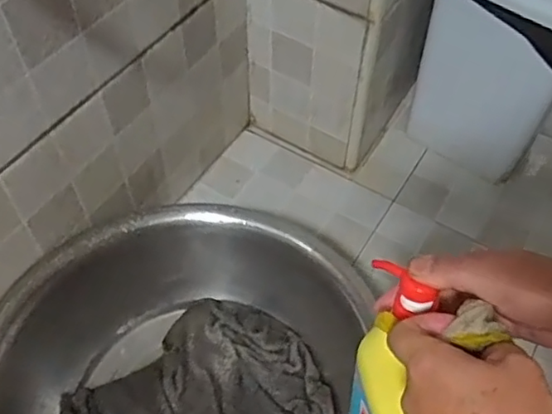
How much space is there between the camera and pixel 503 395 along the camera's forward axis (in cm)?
29.7

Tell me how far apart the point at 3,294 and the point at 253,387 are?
1.044 feet

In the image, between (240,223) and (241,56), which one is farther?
(241,56)

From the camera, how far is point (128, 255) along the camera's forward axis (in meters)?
0.78

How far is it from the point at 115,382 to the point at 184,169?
0.34 meters

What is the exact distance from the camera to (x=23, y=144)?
0.64 metres

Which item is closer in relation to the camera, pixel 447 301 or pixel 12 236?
pixel 447 301

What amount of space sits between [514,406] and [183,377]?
573 millimetres

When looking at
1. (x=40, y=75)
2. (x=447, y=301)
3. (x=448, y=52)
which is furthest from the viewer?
(x=448, y=52)

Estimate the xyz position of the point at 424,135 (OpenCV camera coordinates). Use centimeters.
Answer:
(30.3, -14.2, 120.8)

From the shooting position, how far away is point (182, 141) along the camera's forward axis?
0.94 m

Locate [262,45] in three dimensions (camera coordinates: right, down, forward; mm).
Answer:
(-17, -242, 948)

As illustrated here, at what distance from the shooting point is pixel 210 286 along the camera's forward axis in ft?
2.71

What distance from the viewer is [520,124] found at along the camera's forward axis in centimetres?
114.4

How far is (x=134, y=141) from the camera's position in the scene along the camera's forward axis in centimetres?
80.9

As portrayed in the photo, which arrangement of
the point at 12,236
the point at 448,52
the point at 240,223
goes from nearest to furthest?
the point at 12,236, the point at 240,223, the point at 448,52

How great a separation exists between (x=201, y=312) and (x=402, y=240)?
37.0 cm

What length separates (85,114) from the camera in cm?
70.6

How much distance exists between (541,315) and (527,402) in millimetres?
106

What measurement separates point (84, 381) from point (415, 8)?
76.4cm

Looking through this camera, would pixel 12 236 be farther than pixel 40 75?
Yes

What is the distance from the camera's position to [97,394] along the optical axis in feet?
2.54

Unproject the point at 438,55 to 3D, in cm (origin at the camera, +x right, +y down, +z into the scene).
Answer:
(29.4, -26.9, 108.2)
